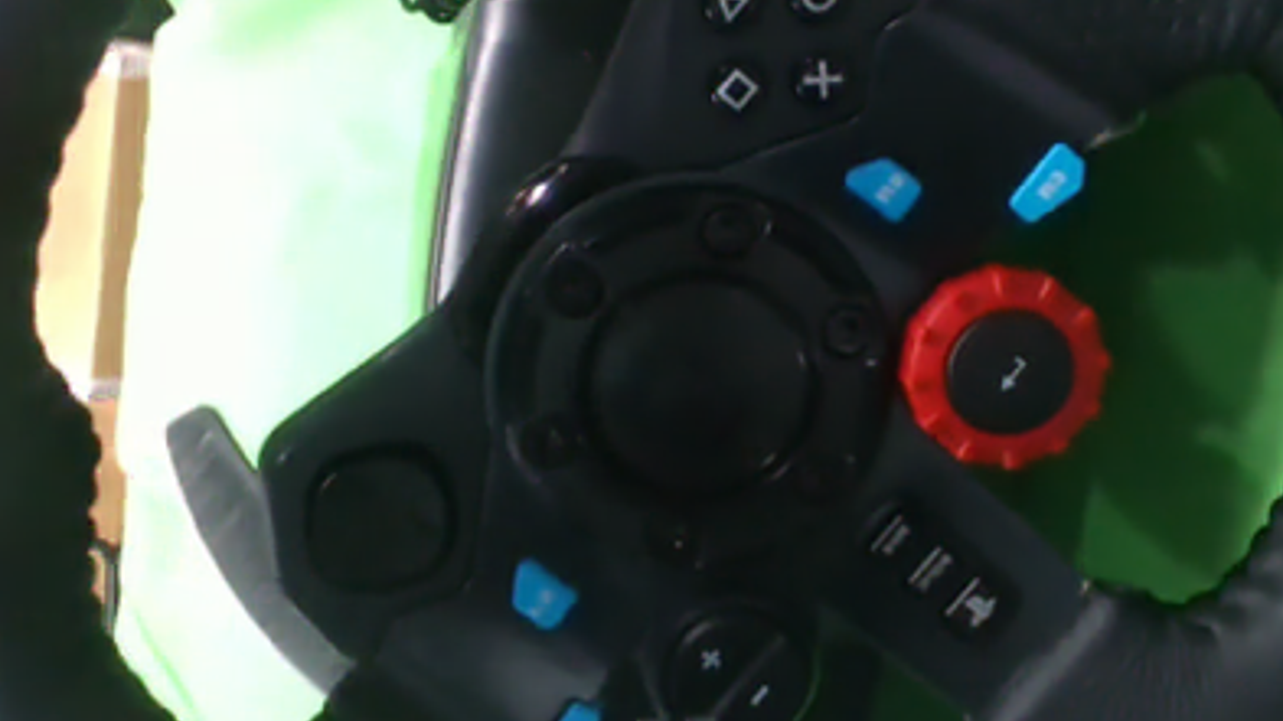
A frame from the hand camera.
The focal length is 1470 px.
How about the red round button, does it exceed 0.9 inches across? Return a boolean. true
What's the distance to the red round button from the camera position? 10.2 inches
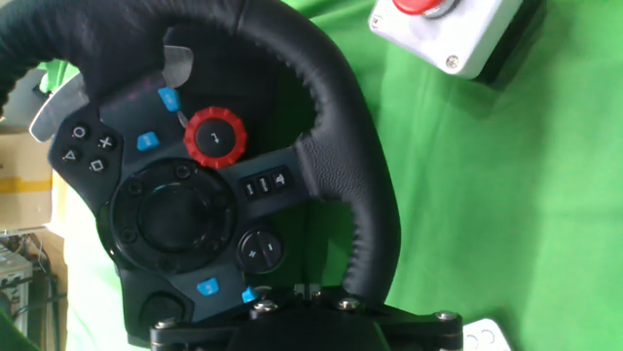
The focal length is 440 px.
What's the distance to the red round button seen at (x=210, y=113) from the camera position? 9.9 inches
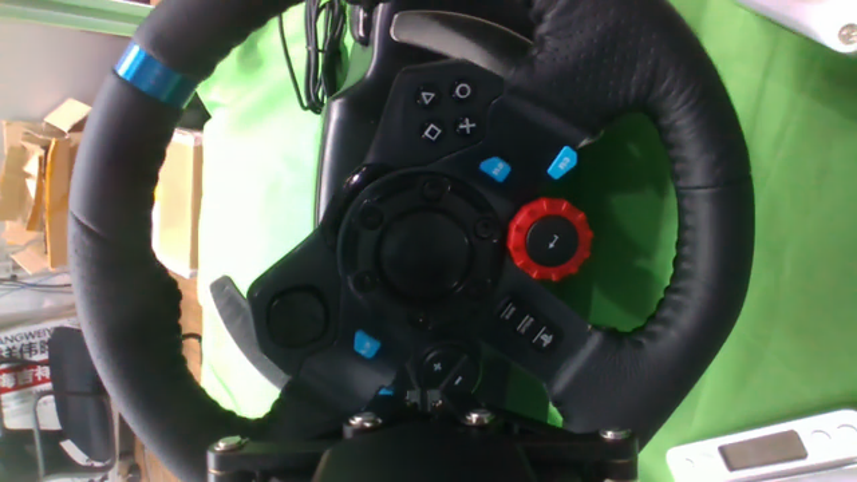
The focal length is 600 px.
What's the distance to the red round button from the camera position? 10.1 inches
